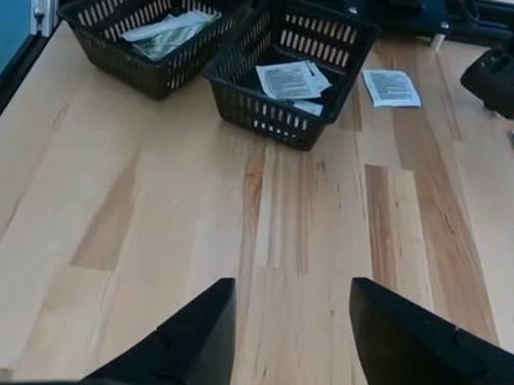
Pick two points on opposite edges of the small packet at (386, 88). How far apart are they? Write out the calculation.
Real span ≈ 5.0 cm
Endpoints: (368, 88), (414, 88)
Apparent span = 414 − 368 = 46 px
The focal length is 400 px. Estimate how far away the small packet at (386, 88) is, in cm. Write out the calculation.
Distance from the camera = focal length × real span ÷ apparent span = 400 × 5.0 ÷ 46 = 43.5 cm
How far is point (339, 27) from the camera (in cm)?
39.5
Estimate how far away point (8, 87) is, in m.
0.358
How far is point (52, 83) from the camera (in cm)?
36.7
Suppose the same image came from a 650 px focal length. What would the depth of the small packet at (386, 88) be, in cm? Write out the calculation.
Distance from the camera = focal length × real span ÷ apparent span = 650 × 5.0 ÷ 46 = 70.7 cm
